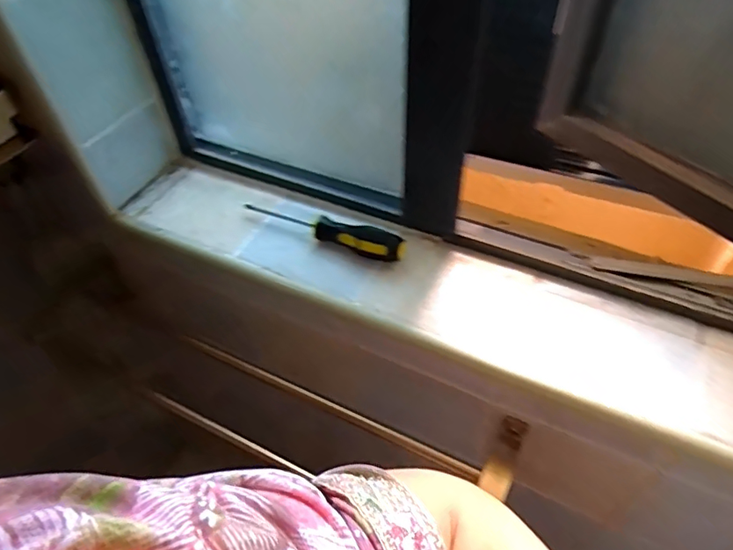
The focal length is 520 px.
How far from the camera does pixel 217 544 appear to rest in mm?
168

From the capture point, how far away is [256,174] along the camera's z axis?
634 millimetres

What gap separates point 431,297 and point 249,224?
228 millimetres

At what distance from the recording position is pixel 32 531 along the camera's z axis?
0.140 meters

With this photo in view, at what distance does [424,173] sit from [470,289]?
12.8cm

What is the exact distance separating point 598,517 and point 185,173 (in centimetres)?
63.9

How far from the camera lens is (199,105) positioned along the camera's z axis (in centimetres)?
62.2

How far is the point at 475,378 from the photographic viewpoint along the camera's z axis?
47.1 centimetres

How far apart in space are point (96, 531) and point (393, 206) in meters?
0.469

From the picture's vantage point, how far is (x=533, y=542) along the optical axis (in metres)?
0.269

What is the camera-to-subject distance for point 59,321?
70.0 centimetres

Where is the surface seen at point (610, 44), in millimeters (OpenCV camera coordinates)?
(270, -256, 574)

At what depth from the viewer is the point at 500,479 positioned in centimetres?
47.8

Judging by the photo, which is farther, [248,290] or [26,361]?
[26,361]

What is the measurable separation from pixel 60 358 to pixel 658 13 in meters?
0.842

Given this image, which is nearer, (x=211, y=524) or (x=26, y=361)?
(x=211, y=524)

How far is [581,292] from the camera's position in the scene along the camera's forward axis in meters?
0.507

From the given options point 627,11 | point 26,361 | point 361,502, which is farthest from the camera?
point 26,361

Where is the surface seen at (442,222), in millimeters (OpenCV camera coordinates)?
(83, -57, 566)

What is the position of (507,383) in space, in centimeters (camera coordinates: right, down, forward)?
(12.4, 9.6, 45.7)

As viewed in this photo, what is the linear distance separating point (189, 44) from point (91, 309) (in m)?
0.376

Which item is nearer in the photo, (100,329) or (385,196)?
(385,196)

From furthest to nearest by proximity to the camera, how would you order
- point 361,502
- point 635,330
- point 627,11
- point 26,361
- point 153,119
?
1. point 26,361
2. point 153,119
3. point 627,11
4. point 635,330
5. point 361,502
